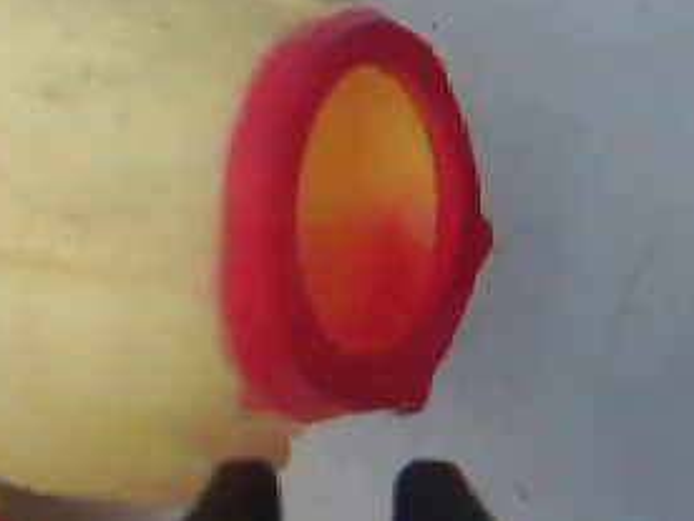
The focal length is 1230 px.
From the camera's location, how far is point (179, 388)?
0.493 ft

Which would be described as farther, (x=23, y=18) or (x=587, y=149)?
(x=587, y=149)

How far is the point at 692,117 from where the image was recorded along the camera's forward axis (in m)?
0.34

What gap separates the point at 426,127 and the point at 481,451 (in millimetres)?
134

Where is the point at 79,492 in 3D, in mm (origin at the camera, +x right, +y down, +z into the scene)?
(-35, 30, 164)

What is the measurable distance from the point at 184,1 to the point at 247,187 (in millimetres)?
29

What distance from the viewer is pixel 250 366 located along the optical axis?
14.6 cm

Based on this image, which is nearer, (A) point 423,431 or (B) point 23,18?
(B) point 23,18

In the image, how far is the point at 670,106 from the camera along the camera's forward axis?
1.122ft

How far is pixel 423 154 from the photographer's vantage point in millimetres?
165

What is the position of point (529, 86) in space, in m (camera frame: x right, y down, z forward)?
(0.051, -0.048, 0.344)

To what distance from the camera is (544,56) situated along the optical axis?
35.1cm

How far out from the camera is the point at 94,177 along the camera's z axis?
0.494ft

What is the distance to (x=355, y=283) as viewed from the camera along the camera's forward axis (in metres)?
0.16

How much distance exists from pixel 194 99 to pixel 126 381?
3.5 centimetres

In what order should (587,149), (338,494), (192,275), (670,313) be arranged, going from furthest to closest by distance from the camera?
(587,149) → (670,313) → (338,494) → (192,275)

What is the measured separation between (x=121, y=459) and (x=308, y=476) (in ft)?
0.40

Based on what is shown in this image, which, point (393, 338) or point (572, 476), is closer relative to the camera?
point (393, 338)

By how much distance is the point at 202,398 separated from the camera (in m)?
0.15

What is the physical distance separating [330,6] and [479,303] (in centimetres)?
15.5

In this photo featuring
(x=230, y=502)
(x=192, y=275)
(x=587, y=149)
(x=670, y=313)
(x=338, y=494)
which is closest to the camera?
(x=230, y=502)

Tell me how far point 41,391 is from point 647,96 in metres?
0.23

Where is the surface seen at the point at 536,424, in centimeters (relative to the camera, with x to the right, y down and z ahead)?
(4.3, 3.7, 28.6)
